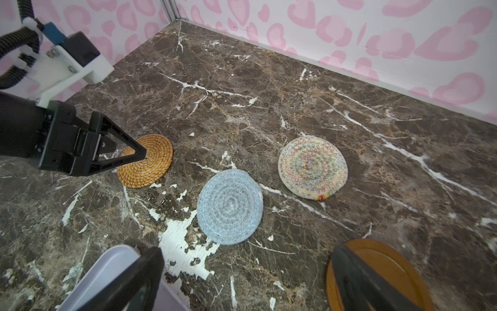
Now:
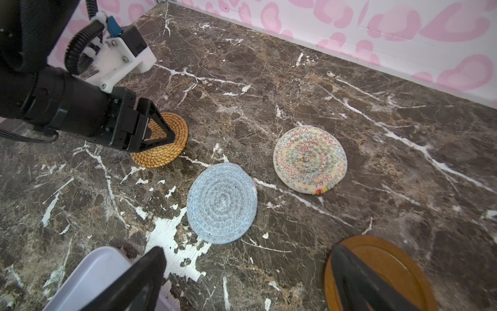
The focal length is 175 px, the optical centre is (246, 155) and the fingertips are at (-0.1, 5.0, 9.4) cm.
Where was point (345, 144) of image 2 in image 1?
[346, 153]
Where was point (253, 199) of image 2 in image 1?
[259, 204]
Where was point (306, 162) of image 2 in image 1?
[309, 169]
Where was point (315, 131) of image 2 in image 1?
[317, 141]
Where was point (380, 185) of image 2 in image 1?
[379, 192]
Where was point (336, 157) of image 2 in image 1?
[337, 165]
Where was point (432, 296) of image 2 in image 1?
[430, 298]
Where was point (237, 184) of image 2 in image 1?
[244, 189]
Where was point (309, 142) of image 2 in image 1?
[312, 151]
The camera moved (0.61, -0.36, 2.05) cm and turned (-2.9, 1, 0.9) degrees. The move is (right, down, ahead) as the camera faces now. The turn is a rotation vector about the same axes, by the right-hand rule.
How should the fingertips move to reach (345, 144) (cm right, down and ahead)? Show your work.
Match in image 1: (346, 153)
Lens distortion: small
Without the rotation = (346, 153) rotated by (2.9, -1, -0.9) degrees = (342, 143)
Shift in x = 342 − 345 = -3 px, too small to triangulate
Estimated depth ≈ 27.4 cm
Right of the camera = (x − centre x) × depth / focal length = (345 − 246) × 27.4 / 175 = 15.5 cm
Down from the camera = (y − centre y) × depth / focal length = (144 − 155) × 27.4 / 175 = -1.7 cm
From the fingertips = (right, down, depth) − fingertips = (15.5, -1.7, 27.4) − (-0.1, 5.0, 9.4) = (15.6, -6.7, 18.0) cm
If I closed now, would that point be between the fingertips? no
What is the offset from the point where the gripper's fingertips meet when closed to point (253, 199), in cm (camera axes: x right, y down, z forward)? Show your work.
Match in image 1: (259, 204)
Lens distortion: small
Without the rotation = (259, 204) rotated by (2.9, -1, -0.9) degrees = (256, 194)
Shift in y = 194 − 199 = -5 px, too small to triangulate
Estimated depth ≈ 24.7 cm
Right of the camera ≈ 1.0 cm
Down from the camera ≈ 5.9 cm
From the fingertips = (right, down, depth) − fingertips = (1.0, 5.9, 24.7) − (-0.1, 5.0, 9.4) = (1.1, 0.9, 15.3) cm
If I closed now, would that point be between the fingertips? no
